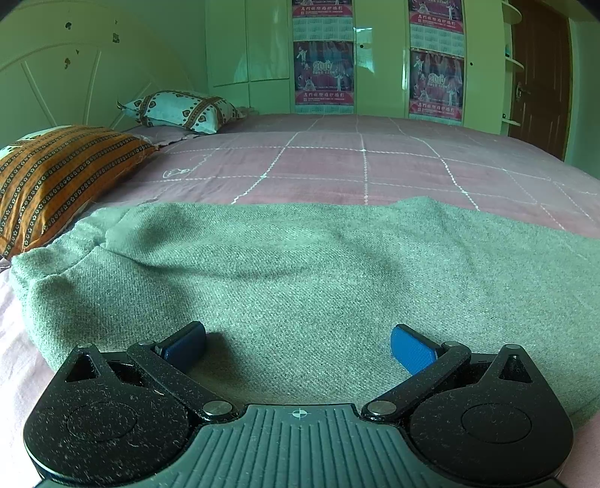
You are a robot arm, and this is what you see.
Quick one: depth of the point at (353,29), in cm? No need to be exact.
129cm

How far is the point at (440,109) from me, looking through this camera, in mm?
1479mm

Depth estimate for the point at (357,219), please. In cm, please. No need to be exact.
24cm

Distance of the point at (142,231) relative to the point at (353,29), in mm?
1845mm

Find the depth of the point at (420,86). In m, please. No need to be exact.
1.42m

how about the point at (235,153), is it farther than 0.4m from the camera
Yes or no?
yes

